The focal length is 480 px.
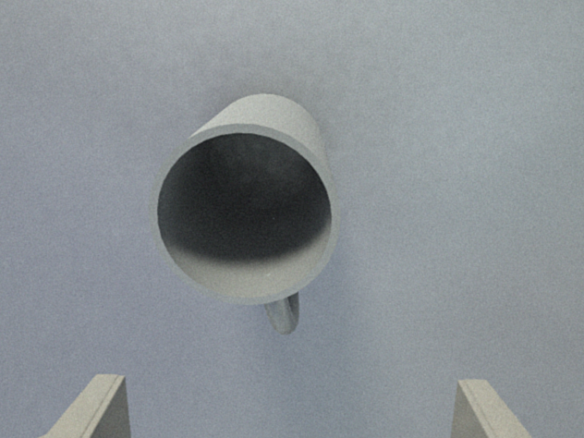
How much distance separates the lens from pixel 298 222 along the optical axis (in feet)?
0.754

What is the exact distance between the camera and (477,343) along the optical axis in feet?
0.990

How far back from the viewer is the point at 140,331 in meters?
0.303

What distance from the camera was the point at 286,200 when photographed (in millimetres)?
268

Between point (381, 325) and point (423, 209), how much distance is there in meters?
0.079

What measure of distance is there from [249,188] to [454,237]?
12.2cm

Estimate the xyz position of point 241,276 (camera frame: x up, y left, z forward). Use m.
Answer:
(-0.023, 0.020, 0.189)

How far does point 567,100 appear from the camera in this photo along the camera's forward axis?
0.251 meters

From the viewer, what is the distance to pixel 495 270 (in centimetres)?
28.5

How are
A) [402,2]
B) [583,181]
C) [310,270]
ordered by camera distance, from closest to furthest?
1. [310,270]
2. [402,2]
3. [583,181]

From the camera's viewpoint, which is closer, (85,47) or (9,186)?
(85,47)

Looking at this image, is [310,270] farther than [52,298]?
No

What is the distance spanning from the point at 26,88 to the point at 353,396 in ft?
0.884

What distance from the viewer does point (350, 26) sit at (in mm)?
241

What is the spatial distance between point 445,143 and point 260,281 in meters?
0.138

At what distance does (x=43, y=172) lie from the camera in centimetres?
26.9

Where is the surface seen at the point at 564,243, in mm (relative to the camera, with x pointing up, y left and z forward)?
(-14, -159, 278)

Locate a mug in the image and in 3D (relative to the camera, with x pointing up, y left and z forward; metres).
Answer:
(249, 207), at (0.006, 0.024, 0.268)
